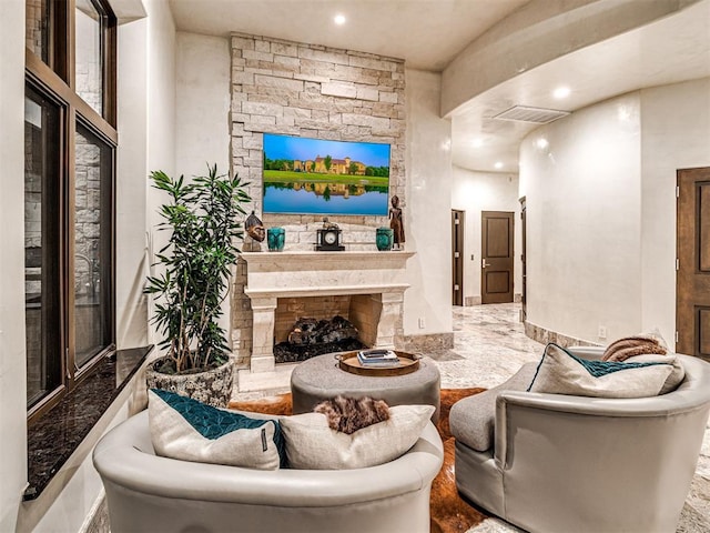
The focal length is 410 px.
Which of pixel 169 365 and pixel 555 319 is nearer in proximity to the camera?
pixel 169 365

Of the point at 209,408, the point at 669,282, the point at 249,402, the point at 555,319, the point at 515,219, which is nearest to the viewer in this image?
the point at 209,408

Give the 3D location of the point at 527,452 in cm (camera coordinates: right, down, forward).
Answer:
(72, 77, 170)

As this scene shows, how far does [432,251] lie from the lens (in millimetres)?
5035

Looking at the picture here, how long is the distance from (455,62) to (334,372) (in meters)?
3.88

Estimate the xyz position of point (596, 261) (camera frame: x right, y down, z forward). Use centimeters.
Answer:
(275, -6, 466)

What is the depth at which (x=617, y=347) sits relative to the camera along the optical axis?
210 cm

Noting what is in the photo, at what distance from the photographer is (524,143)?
604 centimetres

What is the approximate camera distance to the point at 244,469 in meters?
1.02

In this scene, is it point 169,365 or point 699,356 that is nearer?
point 169,365

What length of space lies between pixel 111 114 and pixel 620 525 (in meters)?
3.45

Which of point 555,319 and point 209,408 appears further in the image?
point 555,319

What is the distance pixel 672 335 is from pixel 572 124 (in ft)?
8.47

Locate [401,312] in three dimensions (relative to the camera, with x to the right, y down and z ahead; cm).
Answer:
(55, 55, 486)

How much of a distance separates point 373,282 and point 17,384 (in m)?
3.54

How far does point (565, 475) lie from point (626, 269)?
3.49 metres

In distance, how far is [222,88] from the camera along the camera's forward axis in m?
4.21

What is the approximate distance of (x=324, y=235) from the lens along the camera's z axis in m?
4.38

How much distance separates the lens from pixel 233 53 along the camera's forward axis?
4176mm

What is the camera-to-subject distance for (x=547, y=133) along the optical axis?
5.36m

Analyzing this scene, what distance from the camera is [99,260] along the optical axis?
2.53 m

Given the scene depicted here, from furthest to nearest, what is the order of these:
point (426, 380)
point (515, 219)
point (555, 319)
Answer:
point (515, 219) → point (555, 319) → point (426, 380)

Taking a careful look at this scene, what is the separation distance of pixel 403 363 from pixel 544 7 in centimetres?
324
